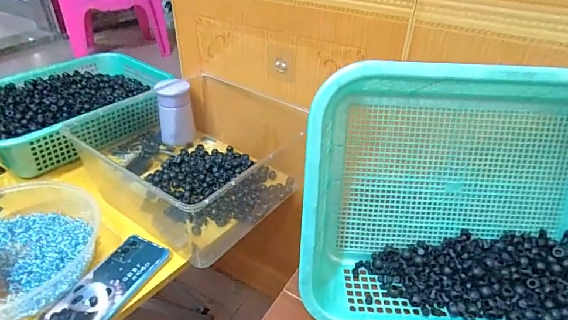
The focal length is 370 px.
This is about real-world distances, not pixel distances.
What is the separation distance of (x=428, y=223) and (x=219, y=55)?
50.2 cm

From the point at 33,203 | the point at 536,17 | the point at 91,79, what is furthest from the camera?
the point at 91,79

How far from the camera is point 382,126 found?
473mm

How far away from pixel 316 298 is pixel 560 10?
1.445 ft

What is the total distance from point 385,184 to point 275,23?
0.336 meters

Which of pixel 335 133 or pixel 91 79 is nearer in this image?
pixel 335 133

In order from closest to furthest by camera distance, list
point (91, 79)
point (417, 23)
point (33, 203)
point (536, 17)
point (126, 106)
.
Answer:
1. point (536, 17)
2. point (417, 23)
3. point (33, 203)
4. point (126, 106)
5. point (91, 79)

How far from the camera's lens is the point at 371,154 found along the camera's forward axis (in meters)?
0.483

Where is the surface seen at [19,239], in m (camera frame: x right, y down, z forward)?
(-0.398, 0.119, 0.560)

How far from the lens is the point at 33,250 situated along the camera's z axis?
0.538 meters

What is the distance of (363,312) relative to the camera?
17.44 inches

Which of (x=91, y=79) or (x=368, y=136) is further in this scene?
(x=91, y=79)

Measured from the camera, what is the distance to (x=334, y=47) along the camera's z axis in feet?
1.964

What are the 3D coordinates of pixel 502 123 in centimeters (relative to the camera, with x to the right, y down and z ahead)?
(27.7, -4.6, 47.2)

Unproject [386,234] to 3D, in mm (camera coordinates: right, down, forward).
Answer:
(139, 101, 502)

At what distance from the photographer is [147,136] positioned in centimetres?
82.3

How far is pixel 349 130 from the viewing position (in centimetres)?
47.4

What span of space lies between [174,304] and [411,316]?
0.725 metres

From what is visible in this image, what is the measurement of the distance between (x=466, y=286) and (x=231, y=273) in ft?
2.268

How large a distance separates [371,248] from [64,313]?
39.8cm

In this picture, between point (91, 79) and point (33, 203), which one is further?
point (91, 79)

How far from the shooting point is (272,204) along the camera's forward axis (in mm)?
642

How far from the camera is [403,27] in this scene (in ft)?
1.746
